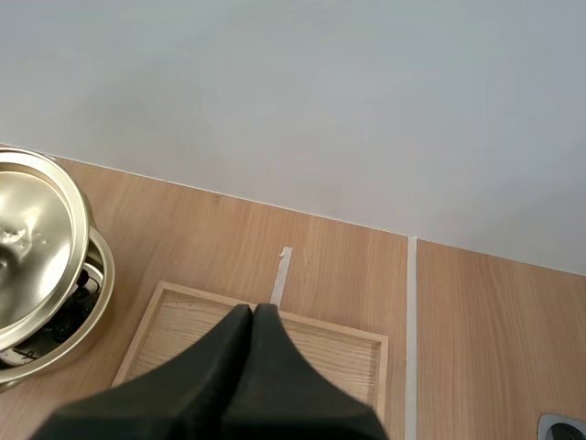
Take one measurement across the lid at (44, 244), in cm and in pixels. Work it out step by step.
Physical size ≈ 13.8 cm
Endpoints: (44, 157), (44, 323)
Size in pixels = 323 - 157 = 166 px
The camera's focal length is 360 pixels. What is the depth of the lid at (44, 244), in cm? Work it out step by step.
Depth = focal length * physical size / size in pixels = 360 * 13.8 / 166 = 29.9 cm
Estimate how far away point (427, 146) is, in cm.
35.9
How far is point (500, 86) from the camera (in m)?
0.29
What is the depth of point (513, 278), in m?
0.47
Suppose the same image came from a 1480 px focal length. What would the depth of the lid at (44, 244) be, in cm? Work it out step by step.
Depth = focal length * physical size / size in pixels = 1480 * 13.8 / 166 = 123.0 cm
